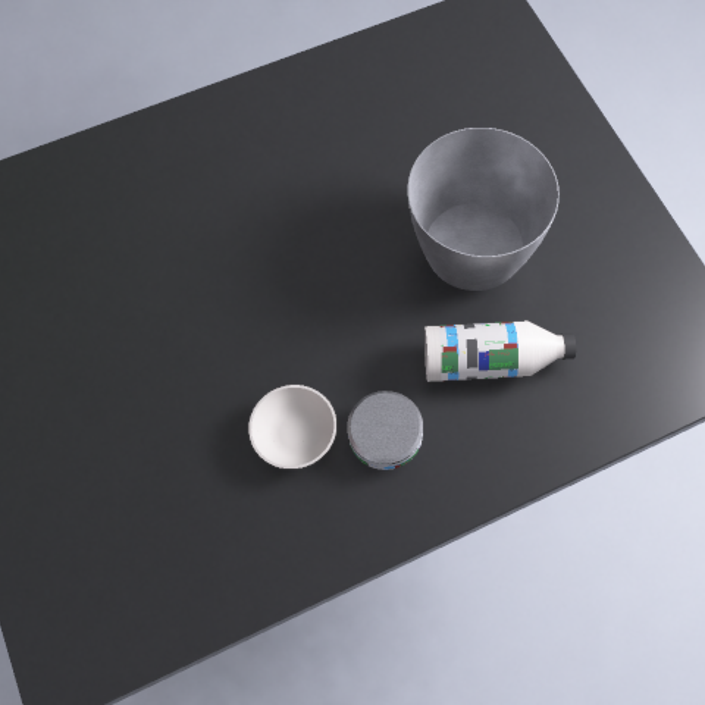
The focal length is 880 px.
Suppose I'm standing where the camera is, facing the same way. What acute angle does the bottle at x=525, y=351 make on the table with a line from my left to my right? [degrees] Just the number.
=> 2
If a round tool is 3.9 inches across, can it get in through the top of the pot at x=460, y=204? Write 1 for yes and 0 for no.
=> 1
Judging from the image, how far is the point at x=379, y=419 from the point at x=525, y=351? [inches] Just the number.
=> 7.1
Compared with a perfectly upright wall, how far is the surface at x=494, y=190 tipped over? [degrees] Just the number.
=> 14
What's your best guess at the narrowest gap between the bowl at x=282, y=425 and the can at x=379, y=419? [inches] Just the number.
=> 0.5
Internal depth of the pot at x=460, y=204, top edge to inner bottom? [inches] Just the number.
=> 5.0
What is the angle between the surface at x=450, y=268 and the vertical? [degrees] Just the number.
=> 10
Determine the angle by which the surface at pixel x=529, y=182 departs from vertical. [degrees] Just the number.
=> 10
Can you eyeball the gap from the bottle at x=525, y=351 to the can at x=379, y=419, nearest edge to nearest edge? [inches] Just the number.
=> 1.2
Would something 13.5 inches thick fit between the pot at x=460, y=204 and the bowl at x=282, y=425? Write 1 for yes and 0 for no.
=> 0
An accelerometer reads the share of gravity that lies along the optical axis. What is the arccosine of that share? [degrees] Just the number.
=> 22
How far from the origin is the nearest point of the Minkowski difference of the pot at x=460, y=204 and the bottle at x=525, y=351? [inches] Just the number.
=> 2.0
